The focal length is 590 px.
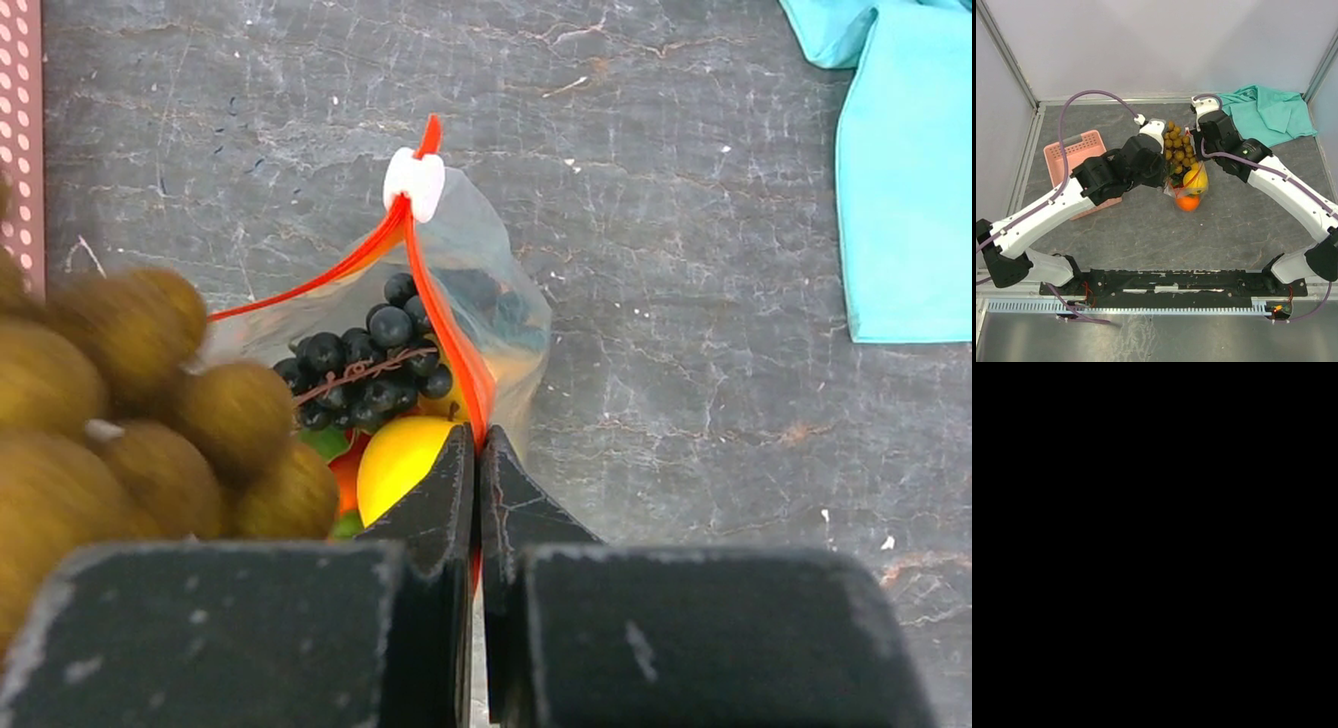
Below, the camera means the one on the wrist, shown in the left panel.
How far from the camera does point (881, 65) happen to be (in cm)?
38.8

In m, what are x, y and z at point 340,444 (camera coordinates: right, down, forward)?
(-0.071, 0.038, 0.290)

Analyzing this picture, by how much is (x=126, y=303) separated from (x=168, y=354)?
1.0cm

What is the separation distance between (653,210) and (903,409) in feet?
0.71

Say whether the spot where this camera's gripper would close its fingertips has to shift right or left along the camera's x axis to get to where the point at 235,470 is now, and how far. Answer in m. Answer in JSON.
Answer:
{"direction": "left", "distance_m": 0.039}

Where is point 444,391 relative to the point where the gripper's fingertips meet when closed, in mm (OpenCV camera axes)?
(-18, -4, 139)

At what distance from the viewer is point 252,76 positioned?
392 mm

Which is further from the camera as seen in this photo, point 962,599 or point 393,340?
point 962,599

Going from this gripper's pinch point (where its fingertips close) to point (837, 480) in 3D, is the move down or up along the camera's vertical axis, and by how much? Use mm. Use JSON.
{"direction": "down", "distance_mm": 60}

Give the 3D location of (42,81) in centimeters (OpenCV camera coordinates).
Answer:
(-29.0, -18.6, 38.4)

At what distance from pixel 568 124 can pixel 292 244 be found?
0.662ft

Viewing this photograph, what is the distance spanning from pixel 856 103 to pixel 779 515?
0.28 m

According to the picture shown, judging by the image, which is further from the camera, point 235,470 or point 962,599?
point 962,599

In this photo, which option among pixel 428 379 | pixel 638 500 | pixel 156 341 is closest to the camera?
pixel 156 341

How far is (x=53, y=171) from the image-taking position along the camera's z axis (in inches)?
14.94

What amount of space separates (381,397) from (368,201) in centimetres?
17.3

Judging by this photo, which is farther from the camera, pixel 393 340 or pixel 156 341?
pixel 393 340

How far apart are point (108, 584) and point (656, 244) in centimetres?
40.3

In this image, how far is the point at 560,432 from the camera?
0.39 m

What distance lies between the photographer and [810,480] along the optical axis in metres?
0.39

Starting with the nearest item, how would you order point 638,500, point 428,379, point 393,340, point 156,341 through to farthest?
point 156,341 < point 393,340 < point 428,379 < point 638,500

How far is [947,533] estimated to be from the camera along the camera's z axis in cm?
39.6

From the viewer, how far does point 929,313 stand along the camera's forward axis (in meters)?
0.40

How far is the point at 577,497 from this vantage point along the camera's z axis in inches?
15.09

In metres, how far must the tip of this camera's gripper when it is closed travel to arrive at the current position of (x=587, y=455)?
0.25

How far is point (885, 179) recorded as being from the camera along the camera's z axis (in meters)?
0.41

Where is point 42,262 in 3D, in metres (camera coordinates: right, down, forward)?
(-0.278, -0.065, 0.367)
